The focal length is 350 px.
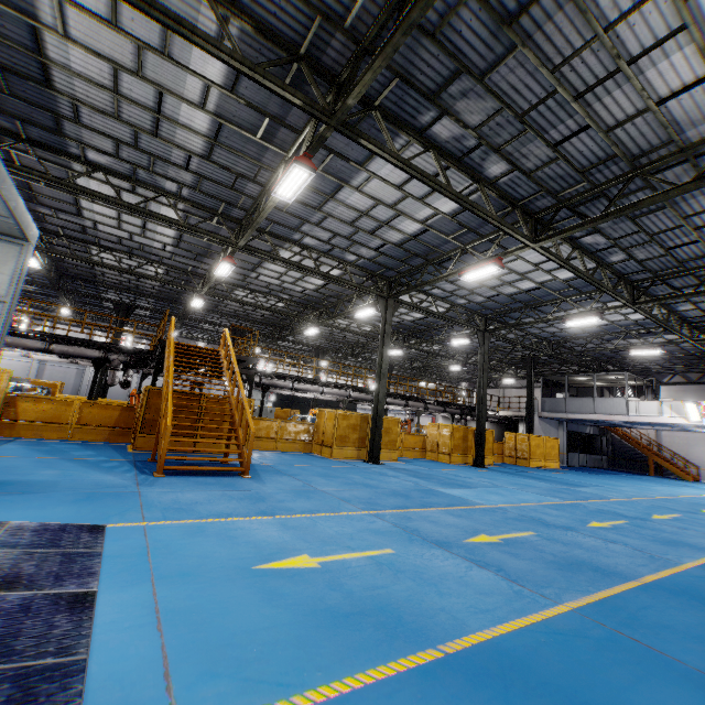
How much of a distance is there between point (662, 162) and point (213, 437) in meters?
16.3

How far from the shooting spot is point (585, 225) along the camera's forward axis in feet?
33.5

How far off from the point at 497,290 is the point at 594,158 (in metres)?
9.22

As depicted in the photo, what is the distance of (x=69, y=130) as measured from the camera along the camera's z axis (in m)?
10.3

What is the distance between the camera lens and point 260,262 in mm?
17828

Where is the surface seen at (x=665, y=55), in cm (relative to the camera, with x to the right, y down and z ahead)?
(594, -563, 668)

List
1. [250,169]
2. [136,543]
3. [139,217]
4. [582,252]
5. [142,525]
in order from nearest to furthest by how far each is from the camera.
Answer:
[136,543] < [142,525] < [250,169] < [582,252] < [139,217]

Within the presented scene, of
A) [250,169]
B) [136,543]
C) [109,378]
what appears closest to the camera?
[136,543]

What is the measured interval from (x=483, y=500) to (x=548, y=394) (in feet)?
118

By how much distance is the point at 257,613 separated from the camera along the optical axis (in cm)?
319

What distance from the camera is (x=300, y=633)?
2.95 m

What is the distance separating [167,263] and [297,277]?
7236 millimetres

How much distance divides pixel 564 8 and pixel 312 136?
5.49 meters

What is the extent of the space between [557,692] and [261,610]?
243 cm

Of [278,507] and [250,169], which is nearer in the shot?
[278,507]

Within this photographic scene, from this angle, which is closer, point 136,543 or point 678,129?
point 136,543

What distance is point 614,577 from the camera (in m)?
5.05

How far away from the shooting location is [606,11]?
6.11 metres

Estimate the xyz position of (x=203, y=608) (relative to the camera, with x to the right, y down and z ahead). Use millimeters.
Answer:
(-1341, 2300, 3166)

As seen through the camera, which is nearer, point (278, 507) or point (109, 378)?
point (278, 507)

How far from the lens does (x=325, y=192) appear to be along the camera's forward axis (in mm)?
11812

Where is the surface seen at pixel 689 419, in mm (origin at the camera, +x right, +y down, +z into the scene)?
(20242, 4009, 21203)

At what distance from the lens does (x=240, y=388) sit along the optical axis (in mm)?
11547
